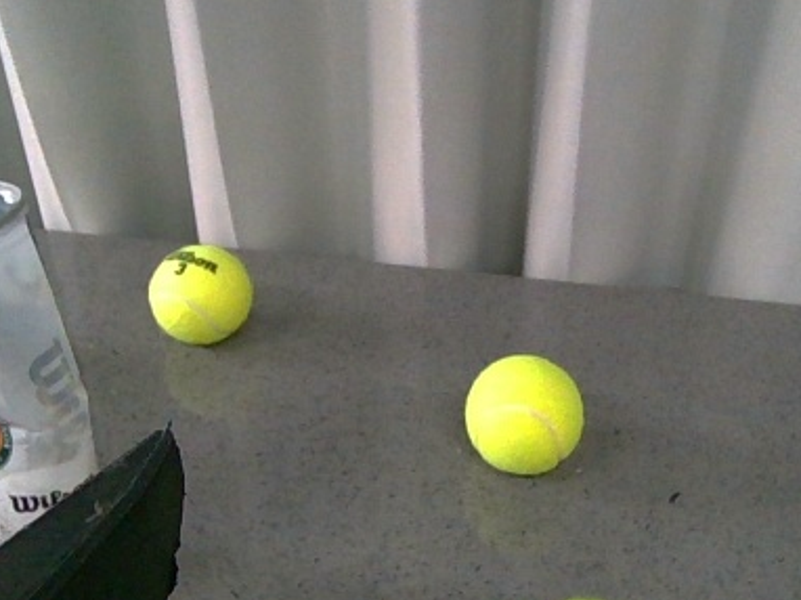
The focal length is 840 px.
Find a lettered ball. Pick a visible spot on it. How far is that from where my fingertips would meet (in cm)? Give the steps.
Where the fingertips would meet: at (515, 460), depth ≈ 10.0 cm
Lettered ball: at (200, 294), depth ≈ 55.3 cm
Ahead = object depth - fingertip depth = 55.3 - 10.0 = 45.3 cm
Right of the fingertips ≈ -17.3 cm
Down from the fingertips ≈ -0.8 cm
Total distance = √(ahead² + right² + down²) = √(45.3² + (-17.3)² + (-0.8)²) = 48.5 cm
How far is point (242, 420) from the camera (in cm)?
51.9
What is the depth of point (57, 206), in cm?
71.0
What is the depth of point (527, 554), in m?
0.43
